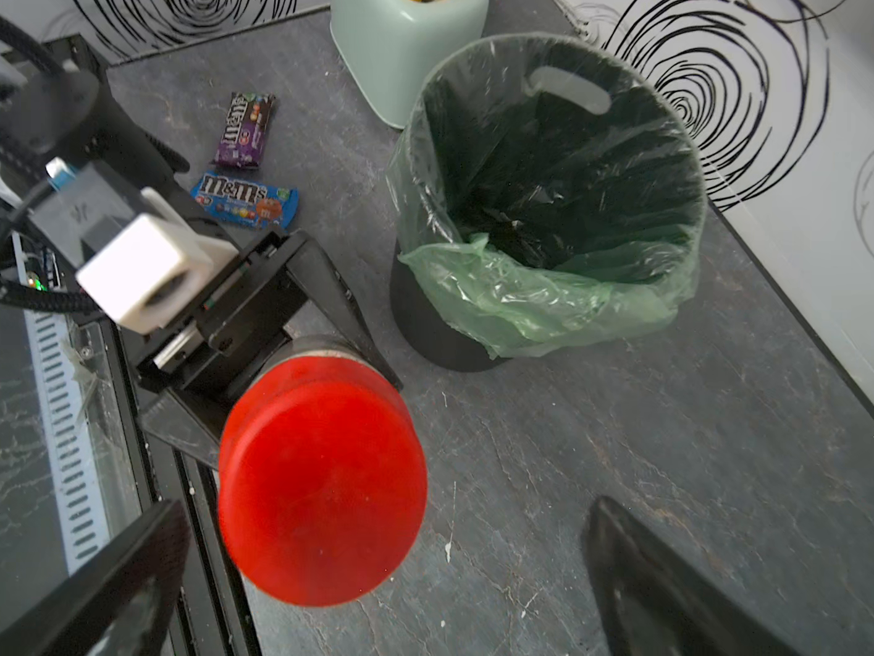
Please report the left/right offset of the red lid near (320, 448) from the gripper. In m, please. Roughly 0.020 m left.
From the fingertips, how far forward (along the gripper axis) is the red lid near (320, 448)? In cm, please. Roughly 2.7 cm ahead of the tips.
